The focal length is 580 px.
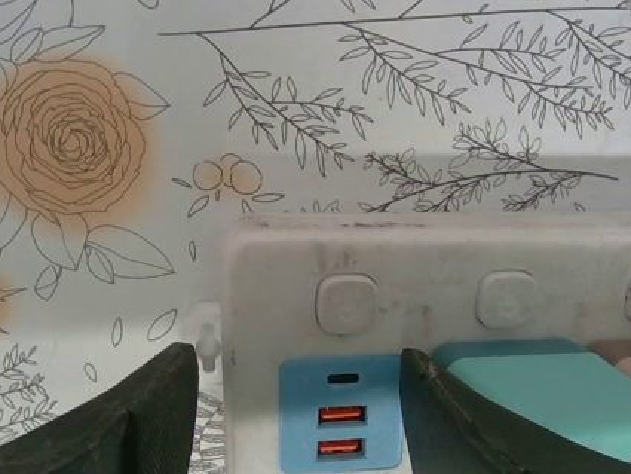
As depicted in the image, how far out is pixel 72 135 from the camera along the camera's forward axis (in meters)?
0.157

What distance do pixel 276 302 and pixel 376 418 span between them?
4.3 centimetres

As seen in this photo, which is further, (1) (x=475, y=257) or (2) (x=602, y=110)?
(2) (x=602, y=110)

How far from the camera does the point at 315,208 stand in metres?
0.171

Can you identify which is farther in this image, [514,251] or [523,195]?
[523,195]

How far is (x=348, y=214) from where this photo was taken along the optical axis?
0.551 feet

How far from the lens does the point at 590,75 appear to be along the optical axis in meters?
0.174

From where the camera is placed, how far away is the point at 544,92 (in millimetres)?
173

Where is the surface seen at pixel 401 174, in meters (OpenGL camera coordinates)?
(0.025, 0.018, -0.172)

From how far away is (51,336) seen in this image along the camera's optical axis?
0.167m

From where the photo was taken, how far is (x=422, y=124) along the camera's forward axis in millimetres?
170

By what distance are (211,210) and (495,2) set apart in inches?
3.82

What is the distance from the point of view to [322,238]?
0.142 metres

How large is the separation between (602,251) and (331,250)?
2.79 inches

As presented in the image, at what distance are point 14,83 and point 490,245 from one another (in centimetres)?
13.0

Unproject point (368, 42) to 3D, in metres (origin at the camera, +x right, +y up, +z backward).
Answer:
(0.014, 0.053, -0.164)

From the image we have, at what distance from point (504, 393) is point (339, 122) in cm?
8.5

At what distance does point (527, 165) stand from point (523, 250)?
3.8 cm

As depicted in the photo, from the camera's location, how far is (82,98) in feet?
0.511

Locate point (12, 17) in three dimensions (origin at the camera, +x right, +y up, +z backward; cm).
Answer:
(-7.8, 5.6, -14.9)
